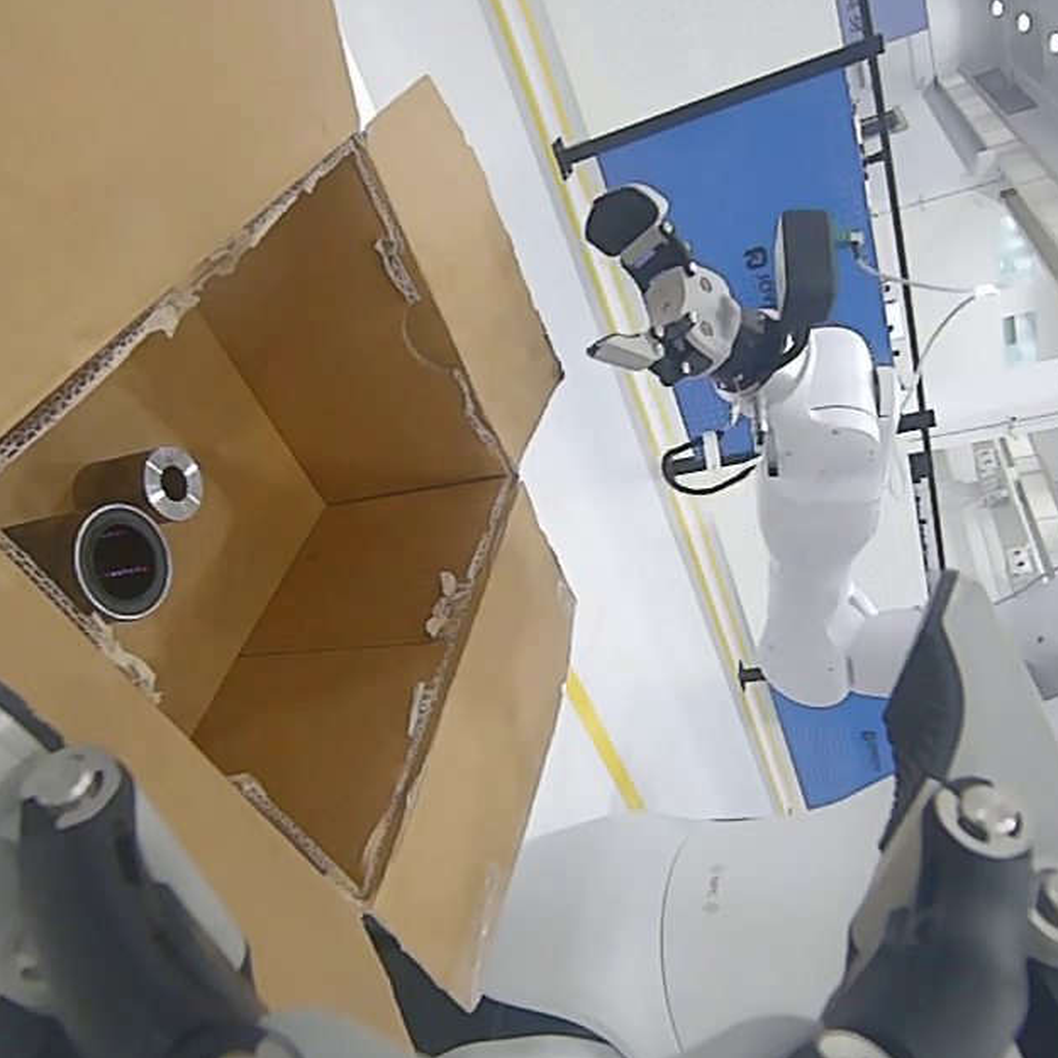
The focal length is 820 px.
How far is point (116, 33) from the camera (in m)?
0.237
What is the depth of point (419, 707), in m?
0.410
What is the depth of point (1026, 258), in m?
6.154
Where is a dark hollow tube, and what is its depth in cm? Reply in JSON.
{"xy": [122, 556], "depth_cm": 36.0}
